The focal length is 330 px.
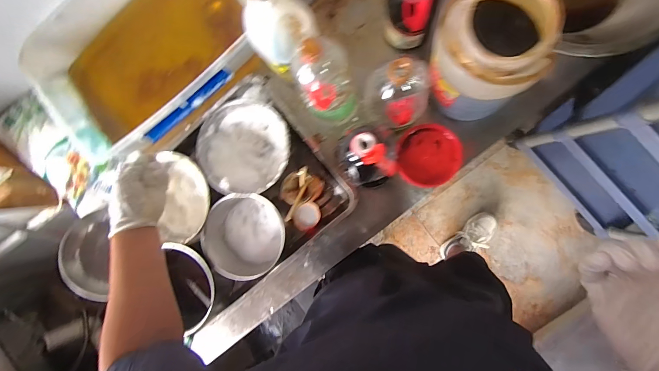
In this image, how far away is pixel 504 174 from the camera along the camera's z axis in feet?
4.699

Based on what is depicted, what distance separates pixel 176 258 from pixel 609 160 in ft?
4.029

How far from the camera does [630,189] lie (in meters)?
0.972

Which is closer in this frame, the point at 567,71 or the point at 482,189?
the point at 567,71

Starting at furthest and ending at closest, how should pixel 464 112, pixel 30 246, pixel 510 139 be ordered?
pixel 510 139 → pixel 30 246 → pixel 464 112

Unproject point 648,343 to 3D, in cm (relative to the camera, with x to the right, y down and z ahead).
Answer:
(28.4, 14.0, 29.5)

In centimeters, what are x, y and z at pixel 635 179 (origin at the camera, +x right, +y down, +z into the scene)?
(87.5, -1.7, 95.0)

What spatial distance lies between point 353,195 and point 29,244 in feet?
3.728

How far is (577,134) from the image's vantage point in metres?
0.893

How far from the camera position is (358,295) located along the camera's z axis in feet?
1.631

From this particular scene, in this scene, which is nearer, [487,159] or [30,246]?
[30,246]

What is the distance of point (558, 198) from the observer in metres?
1.428

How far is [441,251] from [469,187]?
306mm

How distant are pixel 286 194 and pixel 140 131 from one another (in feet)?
1.037

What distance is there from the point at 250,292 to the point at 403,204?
40.1 centimetres

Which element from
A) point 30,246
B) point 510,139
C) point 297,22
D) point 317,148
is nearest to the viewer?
point 297,22

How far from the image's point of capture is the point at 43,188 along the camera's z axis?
0.798 meters

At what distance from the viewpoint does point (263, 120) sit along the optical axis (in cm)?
76.4

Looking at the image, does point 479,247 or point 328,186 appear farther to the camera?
point 479,247

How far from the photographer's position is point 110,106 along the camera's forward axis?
31.74 inches

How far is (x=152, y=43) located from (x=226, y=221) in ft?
1.507

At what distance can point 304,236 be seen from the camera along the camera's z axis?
0.769 m

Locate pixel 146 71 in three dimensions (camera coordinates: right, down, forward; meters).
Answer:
(-0.446, -0.279, 0.810)
